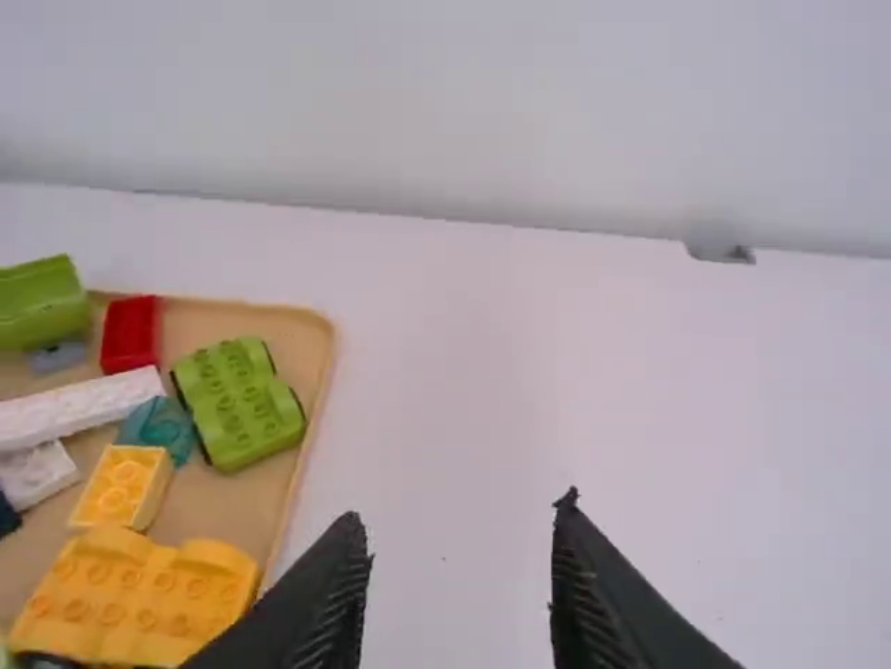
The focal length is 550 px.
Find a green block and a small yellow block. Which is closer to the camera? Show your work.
Green block: at (240, 402), depth: about 34.1 cm
Small yellow block: at (123, 485), depth: about 29.2 cm
Comparison: 29.2 < 34.1
Closer to the camera: small yellow block
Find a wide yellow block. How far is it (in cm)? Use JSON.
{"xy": [138, 595], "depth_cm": 25.1}
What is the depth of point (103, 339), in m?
0.363
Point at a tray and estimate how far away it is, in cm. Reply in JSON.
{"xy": [302, 336], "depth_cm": 41.2}
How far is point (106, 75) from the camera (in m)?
0.493
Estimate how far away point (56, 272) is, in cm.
37.7
